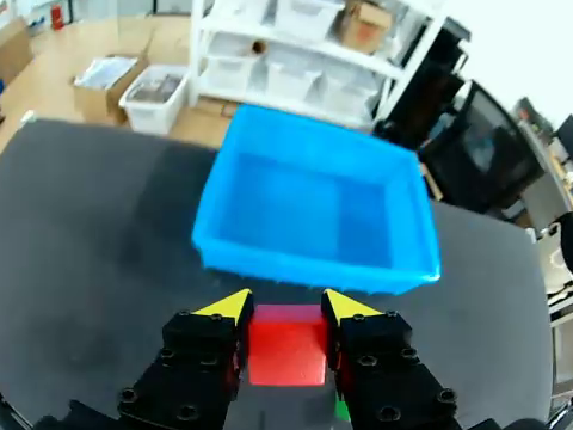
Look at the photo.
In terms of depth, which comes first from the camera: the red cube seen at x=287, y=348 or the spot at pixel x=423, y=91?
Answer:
red cube seen at x=287, y=348
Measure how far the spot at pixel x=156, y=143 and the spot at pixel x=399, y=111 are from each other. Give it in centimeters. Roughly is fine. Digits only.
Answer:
148
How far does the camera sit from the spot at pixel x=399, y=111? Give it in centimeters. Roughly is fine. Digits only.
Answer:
135
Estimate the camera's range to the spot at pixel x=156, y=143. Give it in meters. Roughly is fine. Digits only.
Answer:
0.29
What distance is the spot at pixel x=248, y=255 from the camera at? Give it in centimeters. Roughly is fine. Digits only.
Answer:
18
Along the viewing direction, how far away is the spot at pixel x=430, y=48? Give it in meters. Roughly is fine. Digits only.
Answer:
1.07
